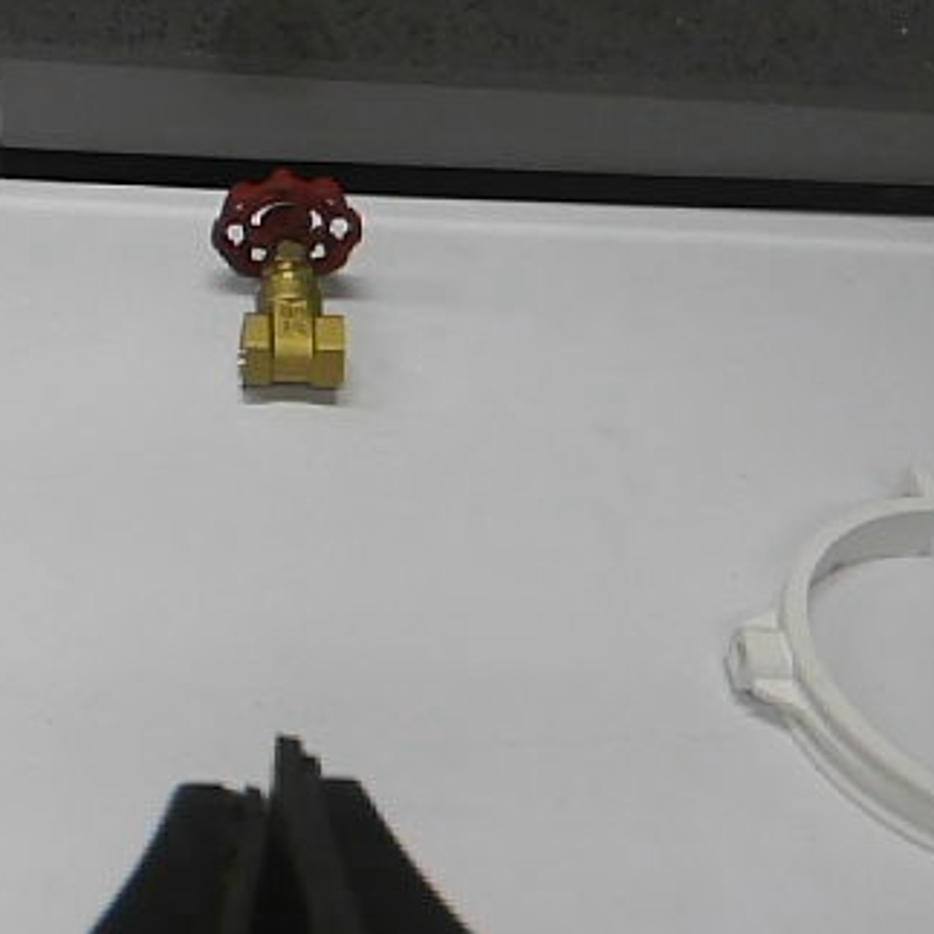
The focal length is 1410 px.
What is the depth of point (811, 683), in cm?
38.6
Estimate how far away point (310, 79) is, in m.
0.527
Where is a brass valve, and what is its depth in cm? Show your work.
Position in the image: (290, 229)
Opposite edges: (281, 384), (290, 170)
Apparent size = √((290 - 281)² + (384 - 170)²) = 214 px
Physical size ≈ 7.3 cm
Depth = focal length · physical size / apparent size = 1410 · 7.3 / 214 = 48.1 cm
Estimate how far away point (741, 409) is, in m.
0.489
